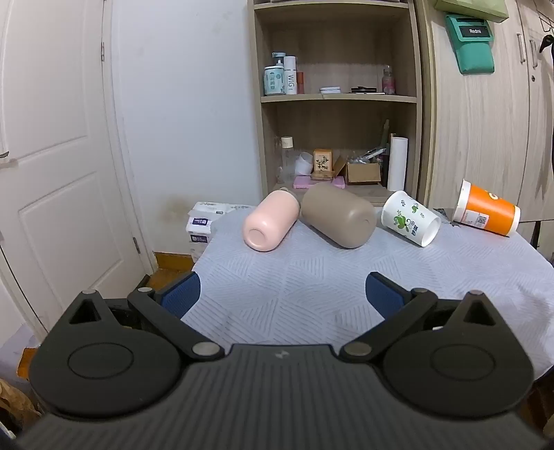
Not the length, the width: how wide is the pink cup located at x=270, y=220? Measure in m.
Looks like 0.059 meters.

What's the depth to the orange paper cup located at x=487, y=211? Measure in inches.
It's roughly 13.6 inches from the lens.

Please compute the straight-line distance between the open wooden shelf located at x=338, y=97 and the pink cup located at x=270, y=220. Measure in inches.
roughly 19.3 inches

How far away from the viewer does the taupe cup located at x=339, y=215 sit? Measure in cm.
Somewhere near 34.6 centimeters.

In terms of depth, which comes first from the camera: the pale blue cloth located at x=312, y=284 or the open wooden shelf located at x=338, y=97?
Closer: the pale blue cloth

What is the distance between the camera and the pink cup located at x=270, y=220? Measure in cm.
Maybe 35.5 centimeters.

